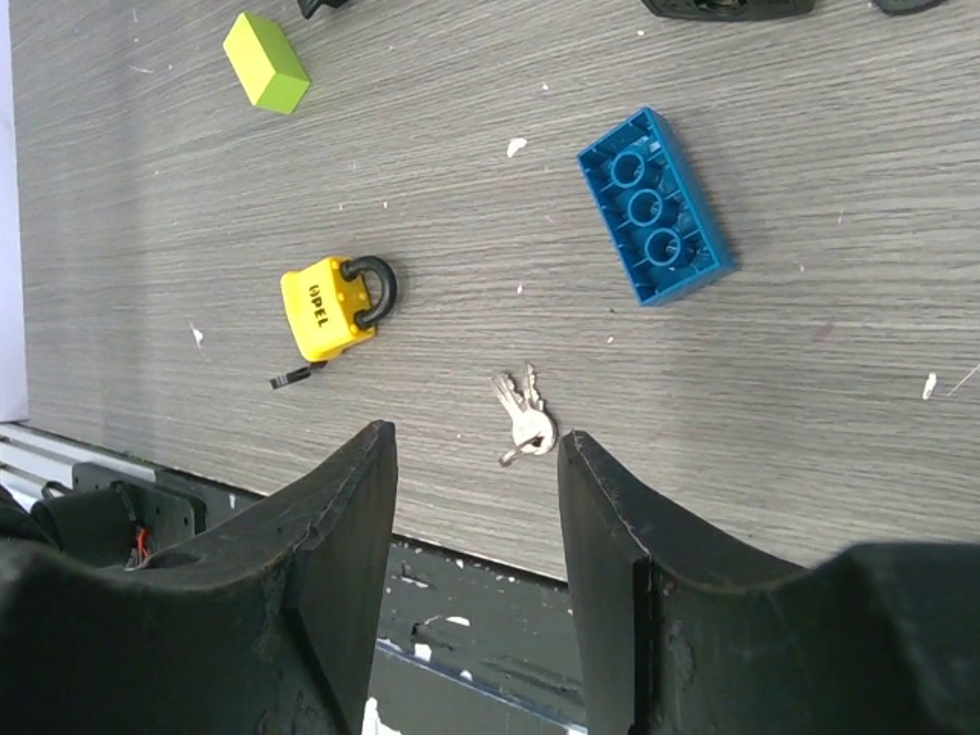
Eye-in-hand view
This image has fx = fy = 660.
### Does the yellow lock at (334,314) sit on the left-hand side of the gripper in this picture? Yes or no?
yes

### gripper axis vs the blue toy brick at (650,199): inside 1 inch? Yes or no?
no

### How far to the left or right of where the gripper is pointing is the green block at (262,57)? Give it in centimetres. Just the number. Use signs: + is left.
12.1

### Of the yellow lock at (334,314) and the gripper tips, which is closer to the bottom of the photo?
the gripper tips

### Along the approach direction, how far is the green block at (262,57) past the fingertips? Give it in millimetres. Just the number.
275

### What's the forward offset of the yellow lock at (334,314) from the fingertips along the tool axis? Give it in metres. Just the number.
0.152

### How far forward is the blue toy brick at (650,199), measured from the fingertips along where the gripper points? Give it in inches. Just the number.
4.8

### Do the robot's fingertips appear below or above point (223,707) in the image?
above

